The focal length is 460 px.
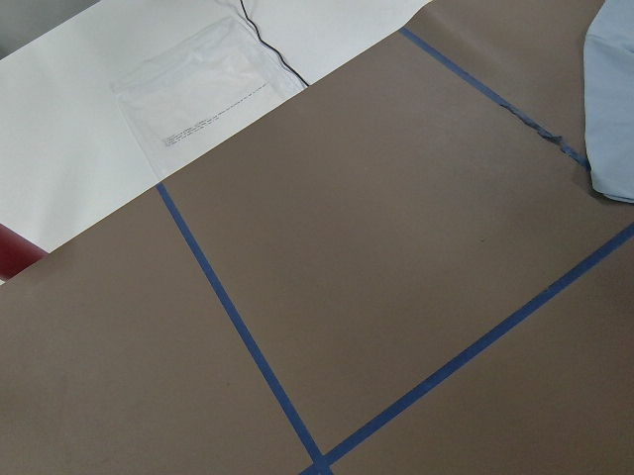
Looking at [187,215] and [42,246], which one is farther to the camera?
[42,246]

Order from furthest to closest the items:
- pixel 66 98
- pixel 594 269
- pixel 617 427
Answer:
pixel 66 98
pixel 594 269
pixel 617 427

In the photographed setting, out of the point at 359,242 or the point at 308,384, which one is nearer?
the point at 308,384

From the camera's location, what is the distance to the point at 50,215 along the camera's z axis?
0.774 metres

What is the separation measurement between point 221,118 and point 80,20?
1.665 ft

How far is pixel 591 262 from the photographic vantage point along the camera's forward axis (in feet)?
1.469

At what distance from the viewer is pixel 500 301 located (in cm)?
44.8

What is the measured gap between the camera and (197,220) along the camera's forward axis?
566 millimetres

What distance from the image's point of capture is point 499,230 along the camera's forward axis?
48.1cm

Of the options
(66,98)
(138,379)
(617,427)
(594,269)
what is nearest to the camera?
(617,427)

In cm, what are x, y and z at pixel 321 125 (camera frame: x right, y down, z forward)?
(0.5, -14.9, 59.7)

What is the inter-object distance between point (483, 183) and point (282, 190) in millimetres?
232

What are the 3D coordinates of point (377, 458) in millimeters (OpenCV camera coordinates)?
(53, 193, 406)

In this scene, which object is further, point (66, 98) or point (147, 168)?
point (66, 98)

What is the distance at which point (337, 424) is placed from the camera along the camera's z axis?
1.398 feet

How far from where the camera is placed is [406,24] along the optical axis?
651mm

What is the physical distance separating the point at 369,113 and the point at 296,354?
318 millimetres

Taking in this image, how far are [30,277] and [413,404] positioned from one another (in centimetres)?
48.5

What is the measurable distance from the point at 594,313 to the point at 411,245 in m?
0.181

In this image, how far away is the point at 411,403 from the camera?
421 millimetres

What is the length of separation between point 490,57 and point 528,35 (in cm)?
6.1

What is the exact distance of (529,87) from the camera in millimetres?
558

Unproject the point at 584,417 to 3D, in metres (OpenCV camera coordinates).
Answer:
(0.227, 0.150, 0.389)
